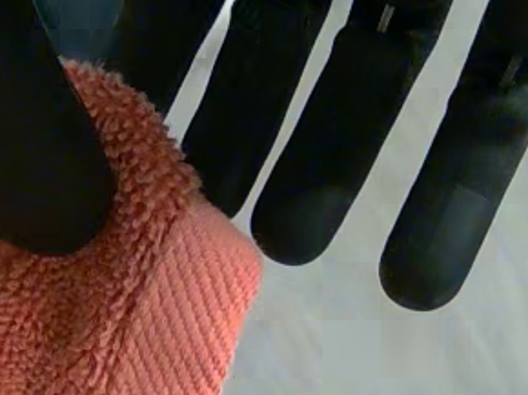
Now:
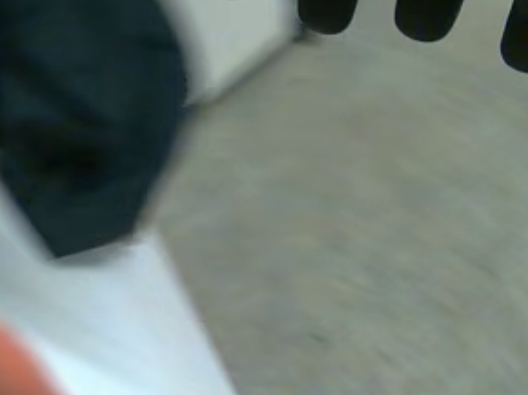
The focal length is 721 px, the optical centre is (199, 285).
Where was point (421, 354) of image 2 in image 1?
[352, 347]
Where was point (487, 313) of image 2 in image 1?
[429, 321]
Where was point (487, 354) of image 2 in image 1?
[418, 362]
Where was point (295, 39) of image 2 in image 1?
out of view
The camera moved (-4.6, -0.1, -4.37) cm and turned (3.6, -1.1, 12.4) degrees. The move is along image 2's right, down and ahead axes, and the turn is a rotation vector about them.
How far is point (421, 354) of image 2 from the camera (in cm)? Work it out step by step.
Match in image 1: (352, 347)
Lens distortion: small
Corrected for the turn = (352, 347) rotated by (-3.6, 1.1, -12.4) degrees = (382, 357)
Shift in x = 382 - 421 = -39 px
Pixels from centre = 382 - 199 = 183 px
Depth = (focal length × move right - pixels from centre × move ahead) / shift = (721 × (-4.6) - 183 × (-4.37)) / (-39) = (-3316.6 - (-799.71)) / (-39) = -2516.89 / (-39) = 64.5 cm
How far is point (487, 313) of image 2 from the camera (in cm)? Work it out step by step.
Match in image 1: (429, 321)
Lens distortion: small
Corrected for the turn = (429, 321) rotated by (-3.6, 1.1, -12.4) degrees = (452, 314)
Shift in x = 452 - 487 = -35 px
Pixels from centre = 452 - 199 = 253 px
Depth = (focal length × move right - pixels from centre × move ahead) / shift = (721 × (-4.6) - 253 × (-4.37)) / (-35) = (-3316.6 - (-1105.61)) / (-35) = -2210.99 / (-35) = 63.2 cm
